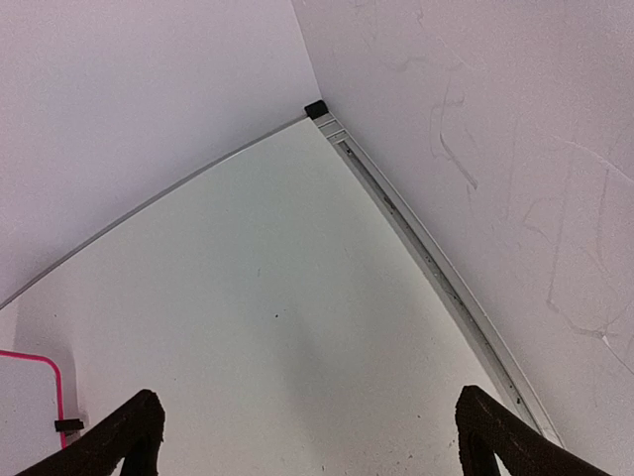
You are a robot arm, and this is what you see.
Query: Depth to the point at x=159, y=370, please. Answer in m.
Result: 0.310
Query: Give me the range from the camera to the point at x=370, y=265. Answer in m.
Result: 0.312
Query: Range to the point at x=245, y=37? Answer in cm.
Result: 38.6
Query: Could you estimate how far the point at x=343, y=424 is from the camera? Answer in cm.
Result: 24.2
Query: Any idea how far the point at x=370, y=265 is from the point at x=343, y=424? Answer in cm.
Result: 14.4
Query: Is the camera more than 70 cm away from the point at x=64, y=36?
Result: No
